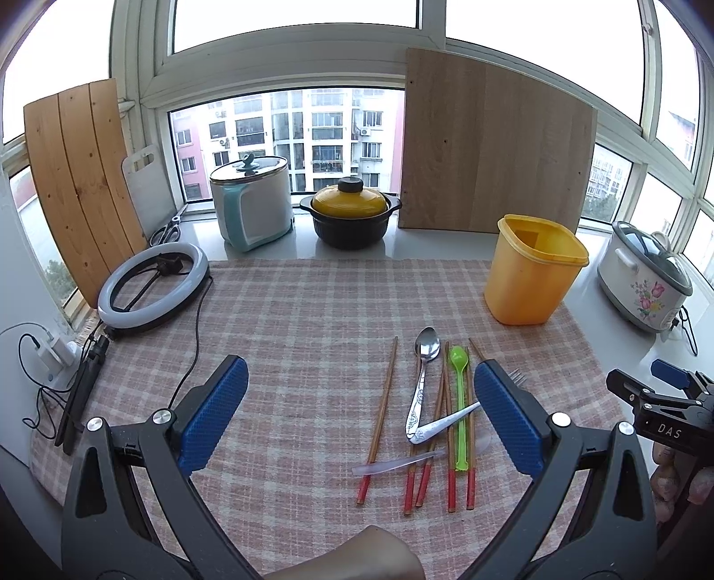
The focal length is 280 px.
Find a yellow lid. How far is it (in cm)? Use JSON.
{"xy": [350, 212], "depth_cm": 48.5}
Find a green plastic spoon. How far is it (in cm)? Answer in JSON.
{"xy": [459, 401], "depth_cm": 28.7}
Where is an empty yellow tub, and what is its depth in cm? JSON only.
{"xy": [533, 271], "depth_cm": 30.8}
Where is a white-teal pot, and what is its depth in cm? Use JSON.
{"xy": [254, 201], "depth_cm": 47.0}
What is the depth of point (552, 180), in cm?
54.1
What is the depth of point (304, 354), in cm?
34.3
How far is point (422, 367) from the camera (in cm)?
32.5
